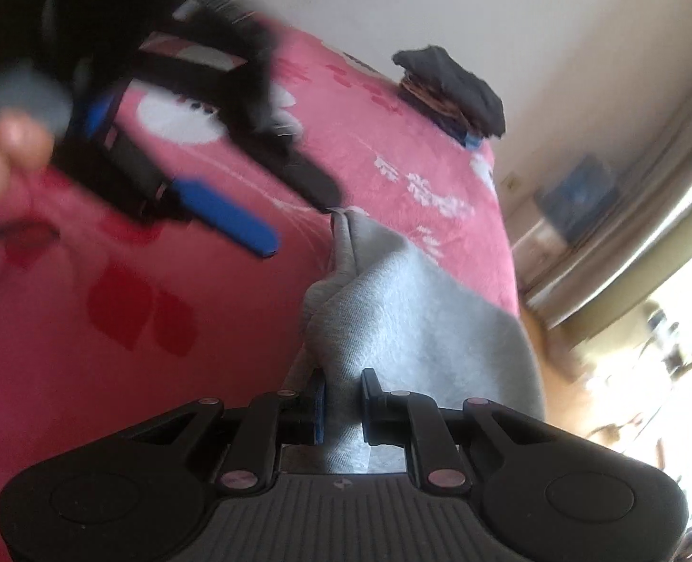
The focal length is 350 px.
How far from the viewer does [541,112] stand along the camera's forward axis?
4.411 feet

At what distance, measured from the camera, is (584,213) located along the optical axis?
1.337 meters

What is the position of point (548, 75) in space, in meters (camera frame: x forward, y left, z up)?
(1.229, -0.923, 0.944)

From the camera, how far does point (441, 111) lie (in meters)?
0.725

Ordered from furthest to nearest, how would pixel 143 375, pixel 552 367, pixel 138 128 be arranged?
pixel 552 367 > pixel 138 128 > pixel 143 375

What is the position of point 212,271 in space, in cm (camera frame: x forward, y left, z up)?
(22.9, 9.0, 0.6)

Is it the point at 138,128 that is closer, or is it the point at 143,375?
the point at 143,375

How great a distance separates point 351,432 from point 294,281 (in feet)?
0.524

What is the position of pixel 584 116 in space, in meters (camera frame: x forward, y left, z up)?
(1.264, -1.121, 0.785)

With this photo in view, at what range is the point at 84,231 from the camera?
18.8 centimetres

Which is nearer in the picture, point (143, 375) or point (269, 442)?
point (269, 442)

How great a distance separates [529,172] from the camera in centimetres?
154.1

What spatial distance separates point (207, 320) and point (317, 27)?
5.648 feet

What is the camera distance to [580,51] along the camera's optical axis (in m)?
1.093

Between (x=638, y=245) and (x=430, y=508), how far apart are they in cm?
168.3

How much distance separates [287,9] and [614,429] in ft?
8.792

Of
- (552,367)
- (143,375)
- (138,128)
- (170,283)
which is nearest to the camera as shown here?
(143,375)

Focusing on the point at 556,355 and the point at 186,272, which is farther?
the point at 556,355

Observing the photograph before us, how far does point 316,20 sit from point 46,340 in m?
1.777

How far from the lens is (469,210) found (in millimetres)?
537

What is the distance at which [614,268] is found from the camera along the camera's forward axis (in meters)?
1.254

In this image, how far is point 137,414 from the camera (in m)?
0.153

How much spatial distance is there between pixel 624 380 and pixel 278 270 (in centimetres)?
206.4
